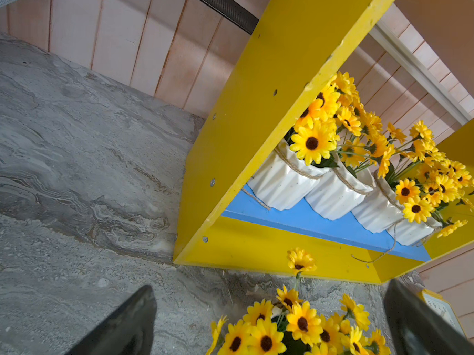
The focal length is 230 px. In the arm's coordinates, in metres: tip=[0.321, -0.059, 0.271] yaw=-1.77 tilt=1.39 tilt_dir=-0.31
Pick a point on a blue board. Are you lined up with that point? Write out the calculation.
Blue board: pixel (300, 220)
Where the gripper would land if lowered vertically: below the image
Error right in the image: about 0.122 m
Error up in the image: about 0.158 m
Image right, in the arm's axes = (cos(yaw), sin(yaw)) = (cos(-1.77), sin(-1.77)) = (-0.198, -0.980)
Image up, in the arm's axes = (-sin(yaw), cos(yaw)) = (0.980, -0.198)
Move = error right * image right + error up * image up = 0.122 * (-0.198, -0.980) + 0.158 * (0.980, -0.198) = (0.131, -0.151) m
Target = tip + move = (0.321, -0.059) + (0.131, -0.151) = (0.452, -0.210) m
Distance to move = sqrt(0.131^2 + (-0.151)^2) = 0.200 m
Lined up (within 0.02 m)? 0.200 >= 0.02, so no
